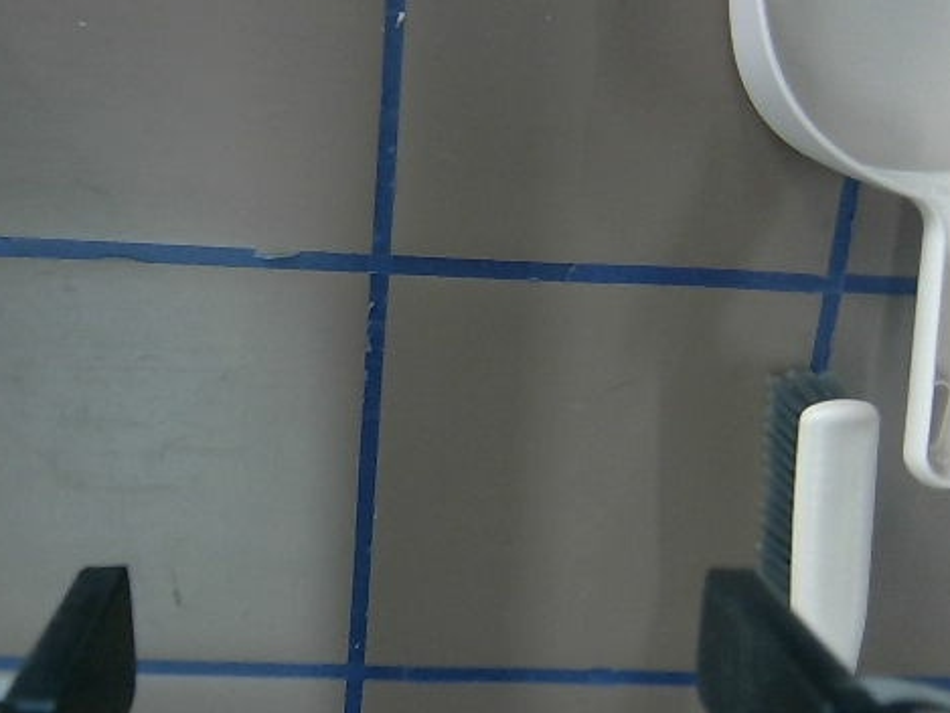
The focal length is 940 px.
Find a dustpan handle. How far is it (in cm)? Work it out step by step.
Pixel: (942, 432)
Endpoints: (941, 201), (941, 487)
Span in pixels = 487 - 201 = 286 px
True span ≈ 13.5 cm
Depth = focal length × true span / span in pixels = 940 × 13.5 / 286 = 44.4 cm
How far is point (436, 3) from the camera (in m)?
0.466
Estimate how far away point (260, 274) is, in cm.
48.5
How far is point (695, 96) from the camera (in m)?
0.480
